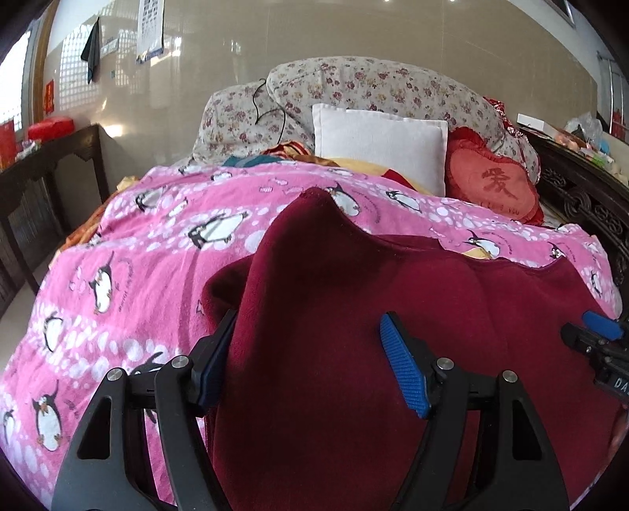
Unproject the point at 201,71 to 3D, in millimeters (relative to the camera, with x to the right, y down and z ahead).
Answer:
(-484, -821, 757)

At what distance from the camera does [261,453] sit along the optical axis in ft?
0.23

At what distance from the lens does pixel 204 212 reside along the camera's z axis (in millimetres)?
214

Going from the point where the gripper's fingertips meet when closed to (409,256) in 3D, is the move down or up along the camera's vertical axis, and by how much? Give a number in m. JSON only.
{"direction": "up", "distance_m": 0.035}

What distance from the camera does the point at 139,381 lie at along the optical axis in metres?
0.06

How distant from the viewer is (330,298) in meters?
0.11

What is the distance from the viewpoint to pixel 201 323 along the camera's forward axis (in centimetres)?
12.7

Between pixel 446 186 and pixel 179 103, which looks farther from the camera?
pixel 179 103

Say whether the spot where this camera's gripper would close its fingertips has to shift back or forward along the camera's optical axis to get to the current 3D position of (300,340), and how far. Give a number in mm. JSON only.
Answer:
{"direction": "back", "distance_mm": 31}

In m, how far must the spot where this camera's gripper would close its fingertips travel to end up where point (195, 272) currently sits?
0.08

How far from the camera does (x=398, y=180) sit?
50.6 cm

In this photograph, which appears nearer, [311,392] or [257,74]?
[311,392]

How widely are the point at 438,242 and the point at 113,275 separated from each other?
27.2 cm

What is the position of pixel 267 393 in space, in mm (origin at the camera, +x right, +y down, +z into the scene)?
(-17, 53, 83)

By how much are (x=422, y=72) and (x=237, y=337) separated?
2.971 ft

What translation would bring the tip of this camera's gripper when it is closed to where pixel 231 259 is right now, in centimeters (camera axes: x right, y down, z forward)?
(-5.3, -3.3, 2.6)

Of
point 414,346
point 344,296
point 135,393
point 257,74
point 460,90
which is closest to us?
point 135,393

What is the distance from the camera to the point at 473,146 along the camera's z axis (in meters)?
0.61

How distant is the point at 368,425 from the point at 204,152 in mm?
844

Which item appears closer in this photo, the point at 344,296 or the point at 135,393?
the point at 135,393

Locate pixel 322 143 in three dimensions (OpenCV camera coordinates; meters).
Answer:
(0.032, -0.305, 0.600)

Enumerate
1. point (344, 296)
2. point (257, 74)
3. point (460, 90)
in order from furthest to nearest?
point (257, 74)
point (460, 90)
point (344, 296)

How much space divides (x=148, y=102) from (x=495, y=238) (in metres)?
1.43

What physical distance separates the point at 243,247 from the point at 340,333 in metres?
0.10

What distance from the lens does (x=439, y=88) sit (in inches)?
22.79

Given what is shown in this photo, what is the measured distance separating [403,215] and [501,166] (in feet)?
2.14

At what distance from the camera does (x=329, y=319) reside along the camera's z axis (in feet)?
0.36
